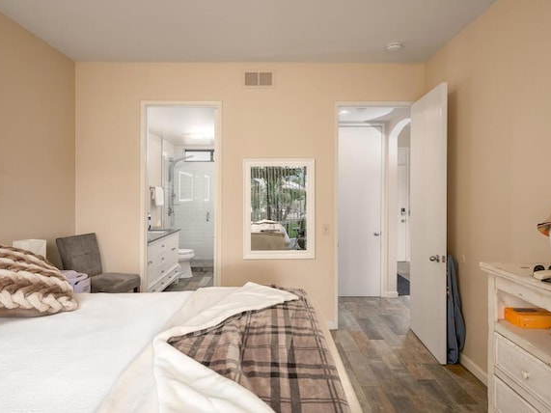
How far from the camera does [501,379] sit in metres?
1.53

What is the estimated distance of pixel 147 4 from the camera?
2299mm

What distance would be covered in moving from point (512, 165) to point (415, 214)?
1.07m

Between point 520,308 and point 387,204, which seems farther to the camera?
point 387,204

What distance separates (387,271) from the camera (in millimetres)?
4362

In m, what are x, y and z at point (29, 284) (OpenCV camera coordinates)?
(-1.25, 0.39, 1.59)

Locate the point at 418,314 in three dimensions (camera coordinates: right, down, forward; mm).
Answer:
(1405, 1057, 2999)

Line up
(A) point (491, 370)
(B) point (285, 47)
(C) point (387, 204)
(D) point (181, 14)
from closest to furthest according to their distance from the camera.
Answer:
(A) point (491, 370) → (D) point (181, 14) → (B) point (285, 47) → (C) point (387, 204)

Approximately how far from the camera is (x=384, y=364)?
259 cm

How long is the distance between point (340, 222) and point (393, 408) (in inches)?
104

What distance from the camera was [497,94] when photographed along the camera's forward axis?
2186 mm

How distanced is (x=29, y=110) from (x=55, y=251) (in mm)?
1299

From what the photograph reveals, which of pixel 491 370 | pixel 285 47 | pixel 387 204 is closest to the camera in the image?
pixel 491 370

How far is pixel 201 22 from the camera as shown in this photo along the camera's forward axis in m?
2.52

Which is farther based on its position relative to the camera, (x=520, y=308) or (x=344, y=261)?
(x=344, y=261)

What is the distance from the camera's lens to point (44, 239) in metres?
2.88

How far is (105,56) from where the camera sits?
314 centimetres

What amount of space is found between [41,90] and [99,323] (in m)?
2.42

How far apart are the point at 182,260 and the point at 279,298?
158 inches

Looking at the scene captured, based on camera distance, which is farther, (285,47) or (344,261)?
(344,261)

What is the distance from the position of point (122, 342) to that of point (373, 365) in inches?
81.9

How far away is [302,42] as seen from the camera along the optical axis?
283 centimetres

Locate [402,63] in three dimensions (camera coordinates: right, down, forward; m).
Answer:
(1.35, -1.52, 3.24)
